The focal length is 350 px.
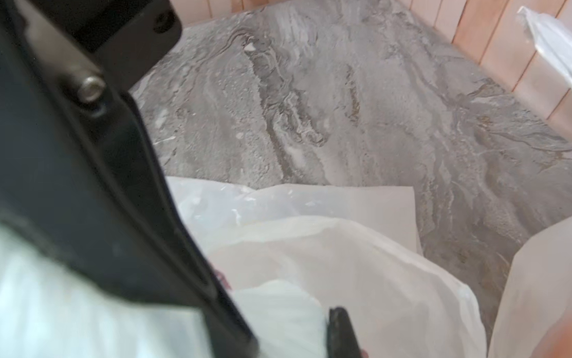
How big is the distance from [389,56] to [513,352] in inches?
16.47

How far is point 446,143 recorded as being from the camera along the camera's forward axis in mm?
420

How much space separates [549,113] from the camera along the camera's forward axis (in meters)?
0.44

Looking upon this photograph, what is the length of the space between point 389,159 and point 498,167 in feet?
0.44

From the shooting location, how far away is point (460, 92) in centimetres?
46.7

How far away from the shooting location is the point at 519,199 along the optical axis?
1.205ft

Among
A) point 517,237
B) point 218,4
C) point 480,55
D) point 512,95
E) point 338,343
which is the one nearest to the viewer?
point 338,343

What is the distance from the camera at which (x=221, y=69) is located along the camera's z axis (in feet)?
1.75

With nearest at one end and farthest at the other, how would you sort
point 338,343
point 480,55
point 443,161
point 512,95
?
point 338,343
point 443,161
point 512,95
point 480,55

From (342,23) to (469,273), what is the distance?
1.436ft

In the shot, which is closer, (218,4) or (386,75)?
(386,75)

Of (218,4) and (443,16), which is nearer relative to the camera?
(443,16)

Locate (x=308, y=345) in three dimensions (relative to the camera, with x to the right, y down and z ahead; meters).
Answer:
(0.006, 0.034, 0.082)

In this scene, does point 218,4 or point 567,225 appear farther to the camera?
point 218,4

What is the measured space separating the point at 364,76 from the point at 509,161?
0.749ft

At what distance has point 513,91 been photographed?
0.50 metres

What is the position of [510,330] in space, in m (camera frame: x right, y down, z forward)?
(0.151, 0.094, 0.226)

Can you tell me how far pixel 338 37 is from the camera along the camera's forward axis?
1.844ft

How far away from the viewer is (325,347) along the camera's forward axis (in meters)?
0.08

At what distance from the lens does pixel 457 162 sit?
403mm

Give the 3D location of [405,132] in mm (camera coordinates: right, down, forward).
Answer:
(159, -58, 436)

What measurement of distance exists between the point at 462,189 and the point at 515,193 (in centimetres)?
6.0

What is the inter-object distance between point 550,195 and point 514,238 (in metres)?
0.08
